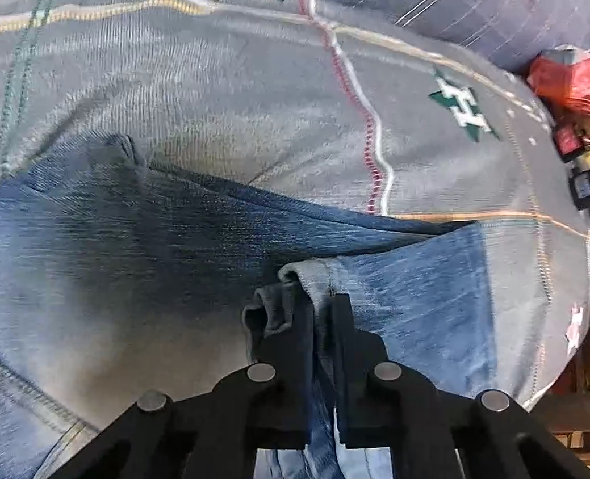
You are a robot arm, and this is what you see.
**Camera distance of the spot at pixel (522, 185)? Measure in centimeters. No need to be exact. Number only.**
32

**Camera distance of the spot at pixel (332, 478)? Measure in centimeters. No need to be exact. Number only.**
13

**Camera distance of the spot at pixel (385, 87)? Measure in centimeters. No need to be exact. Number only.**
26

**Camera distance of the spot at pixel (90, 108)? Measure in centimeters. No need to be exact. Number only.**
15

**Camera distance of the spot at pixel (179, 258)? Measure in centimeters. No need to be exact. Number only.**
14

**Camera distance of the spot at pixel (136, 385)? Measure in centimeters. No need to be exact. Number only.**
12

